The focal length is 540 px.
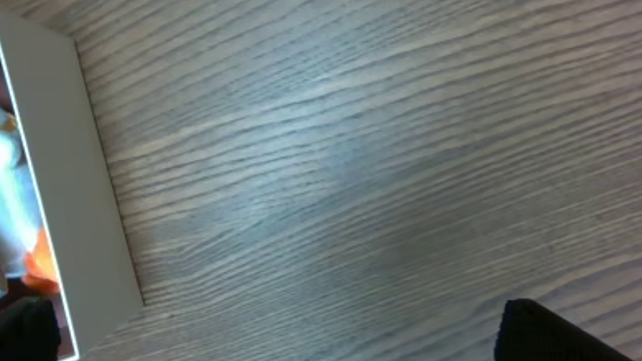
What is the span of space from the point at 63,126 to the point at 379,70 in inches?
7.84

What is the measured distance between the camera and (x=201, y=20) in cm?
34.7

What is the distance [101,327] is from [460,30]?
28.0 centimetres

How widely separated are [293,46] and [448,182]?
131mm

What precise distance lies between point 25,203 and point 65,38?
0.120 meters

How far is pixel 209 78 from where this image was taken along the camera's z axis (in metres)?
0.349

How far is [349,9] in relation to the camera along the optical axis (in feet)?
1.125

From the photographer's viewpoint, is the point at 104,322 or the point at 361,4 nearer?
the point at 104,322

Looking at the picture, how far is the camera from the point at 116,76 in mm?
351

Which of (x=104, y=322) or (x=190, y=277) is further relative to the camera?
(x=190, y=277)

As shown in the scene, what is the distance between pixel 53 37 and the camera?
32.3cm

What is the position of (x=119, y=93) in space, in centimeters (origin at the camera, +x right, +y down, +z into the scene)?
(-13.9, -6.0, 35.2)

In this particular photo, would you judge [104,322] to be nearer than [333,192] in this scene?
Yes

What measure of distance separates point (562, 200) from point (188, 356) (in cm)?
25.8

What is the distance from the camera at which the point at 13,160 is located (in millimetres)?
287

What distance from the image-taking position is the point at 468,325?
0.350 metres

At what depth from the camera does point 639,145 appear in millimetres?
340

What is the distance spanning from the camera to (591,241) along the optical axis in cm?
34.4

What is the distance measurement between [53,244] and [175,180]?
103 millimetres

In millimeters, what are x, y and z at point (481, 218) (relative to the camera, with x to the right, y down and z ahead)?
(99, 23, 347)

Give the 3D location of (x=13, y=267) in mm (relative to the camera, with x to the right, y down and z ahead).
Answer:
(-180, 51, 300)
